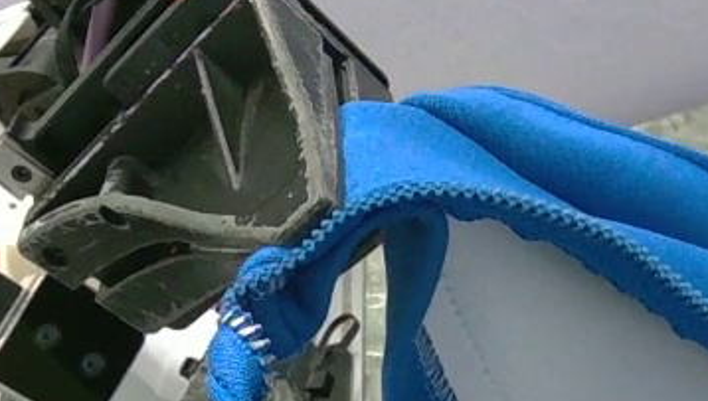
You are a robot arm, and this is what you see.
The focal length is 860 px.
range to the point at (499, 208):
15.5 cm
nearest pick (the point at (321, 378), the point at (188, 230)):
The point at (188, 230)
estimated depth of the point at (574, 170):
18.8 cm
the point at (621, 241) range from camera:
15.5 cm
